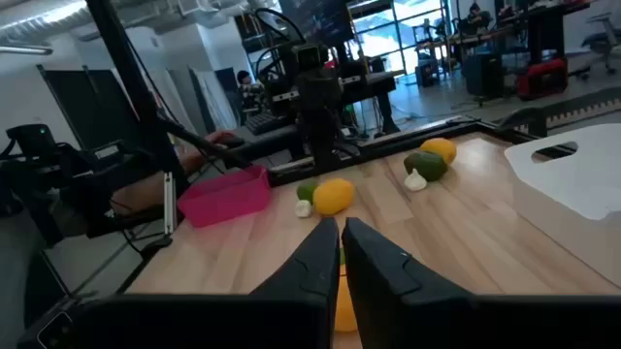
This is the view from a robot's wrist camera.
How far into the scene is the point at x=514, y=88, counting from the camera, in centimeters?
385.8 cm
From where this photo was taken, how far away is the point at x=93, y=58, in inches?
142.6 in
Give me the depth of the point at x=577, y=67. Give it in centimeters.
371.5 cm
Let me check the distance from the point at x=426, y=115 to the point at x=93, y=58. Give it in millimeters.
3981 mm
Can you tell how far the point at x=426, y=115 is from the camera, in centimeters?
387.7 cm
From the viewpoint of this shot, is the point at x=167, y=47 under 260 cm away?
Nope
